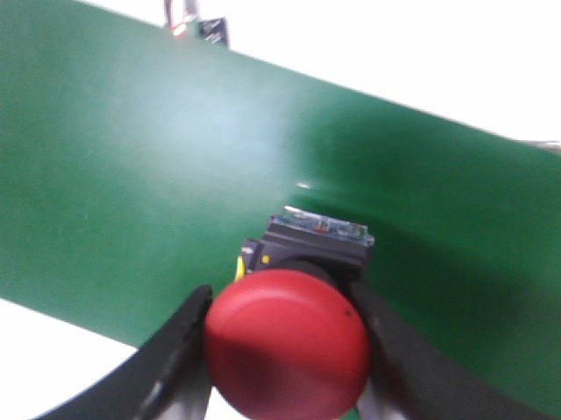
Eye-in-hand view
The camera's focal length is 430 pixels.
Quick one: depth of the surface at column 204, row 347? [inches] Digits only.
3.6
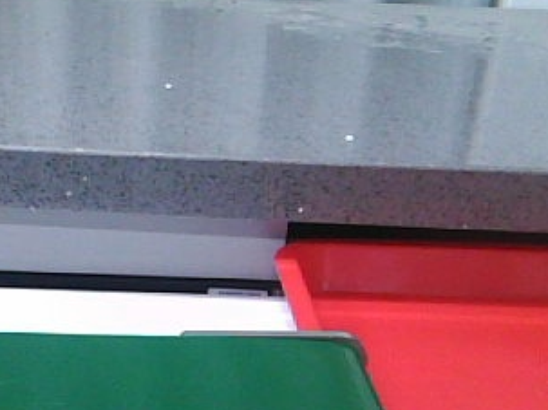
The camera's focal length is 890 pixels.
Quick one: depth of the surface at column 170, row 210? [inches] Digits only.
20.8
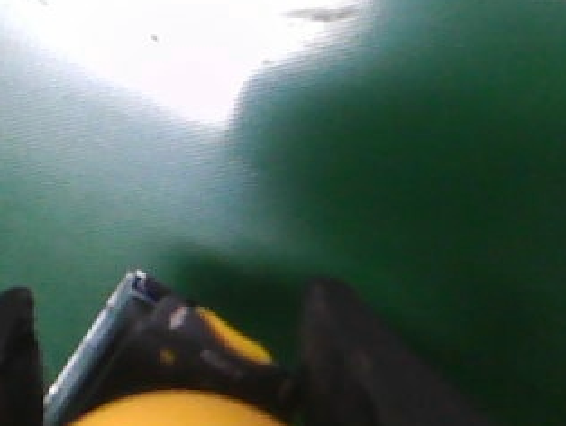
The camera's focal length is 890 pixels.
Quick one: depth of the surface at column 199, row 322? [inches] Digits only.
4.7
